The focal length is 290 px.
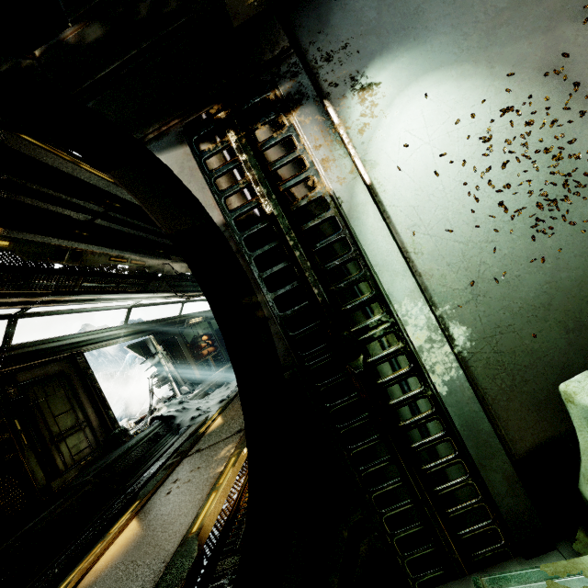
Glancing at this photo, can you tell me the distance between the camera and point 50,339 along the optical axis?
23.1 feet

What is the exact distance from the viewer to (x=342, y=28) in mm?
1548

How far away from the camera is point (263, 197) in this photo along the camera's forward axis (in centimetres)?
161

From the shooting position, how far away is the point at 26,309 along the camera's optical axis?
5977 millimetres

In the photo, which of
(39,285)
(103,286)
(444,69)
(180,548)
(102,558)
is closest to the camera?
(444,69)

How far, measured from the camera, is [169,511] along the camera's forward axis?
3834 mm

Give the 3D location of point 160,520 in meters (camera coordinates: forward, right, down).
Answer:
(3.71, -1.69, 2.86)

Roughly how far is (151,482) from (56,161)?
5.18 m

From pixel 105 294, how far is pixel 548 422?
846 centimetres

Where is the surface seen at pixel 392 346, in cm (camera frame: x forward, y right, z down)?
(154, 52, 28)

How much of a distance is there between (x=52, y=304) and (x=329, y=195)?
7.32 meters

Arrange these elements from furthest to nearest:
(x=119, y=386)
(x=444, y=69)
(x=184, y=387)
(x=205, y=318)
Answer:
(x=119, y=386) > (x=205, y=318) > (x=184, y=387) > (x=444, y=69)

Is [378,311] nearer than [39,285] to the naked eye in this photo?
Yes

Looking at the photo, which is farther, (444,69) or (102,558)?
(102,558)

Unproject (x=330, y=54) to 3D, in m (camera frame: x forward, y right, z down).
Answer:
(1.56, 0.19, -1.27)

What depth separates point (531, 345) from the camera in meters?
1.47

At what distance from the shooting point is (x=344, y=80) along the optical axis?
5.08ft

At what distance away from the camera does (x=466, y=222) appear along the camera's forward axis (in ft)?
4.91

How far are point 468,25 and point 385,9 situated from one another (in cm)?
42

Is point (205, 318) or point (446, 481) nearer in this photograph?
point (446, 481)

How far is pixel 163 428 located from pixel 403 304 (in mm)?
8625

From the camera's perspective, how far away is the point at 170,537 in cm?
324

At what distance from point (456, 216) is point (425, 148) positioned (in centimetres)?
38
